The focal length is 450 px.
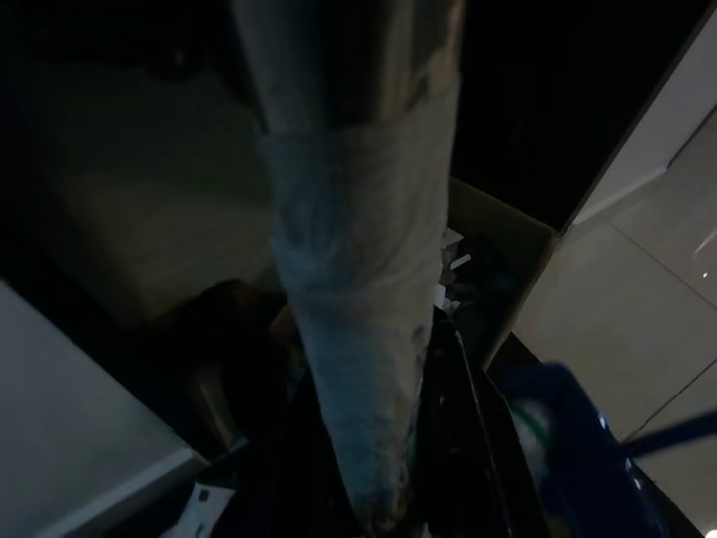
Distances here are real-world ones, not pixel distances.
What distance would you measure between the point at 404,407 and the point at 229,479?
68.9cm

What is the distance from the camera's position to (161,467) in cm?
60.8

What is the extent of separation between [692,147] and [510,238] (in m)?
0.665

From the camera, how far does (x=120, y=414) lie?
47.8 cm

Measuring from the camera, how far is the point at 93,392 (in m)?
0.425

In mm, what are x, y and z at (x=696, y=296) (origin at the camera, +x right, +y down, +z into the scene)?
(667, 46, 884)

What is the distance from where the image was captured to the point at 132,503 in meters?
0.617

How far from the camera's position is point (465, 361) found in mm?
77

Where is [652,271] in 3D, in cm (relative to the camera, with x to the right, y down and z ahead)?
(59.4, -0.3, 90.6)

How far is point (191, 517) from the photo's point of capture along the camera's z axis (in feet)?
1.968

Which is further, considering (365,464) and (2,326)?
(2,326)

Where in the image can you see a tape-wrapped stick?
[359, 335]

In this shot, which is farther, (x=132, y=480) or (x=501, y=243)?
(x=501, y=243)

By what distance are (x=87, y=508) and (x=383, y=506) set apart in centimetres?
67.6

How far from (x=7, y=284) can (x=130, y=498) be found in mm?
449

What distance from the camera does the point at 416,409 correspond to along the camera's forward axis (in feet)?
0.207

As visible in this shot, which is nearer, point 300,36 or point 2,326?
point 300,36

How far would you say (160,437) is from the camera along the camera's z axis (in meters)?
0.562
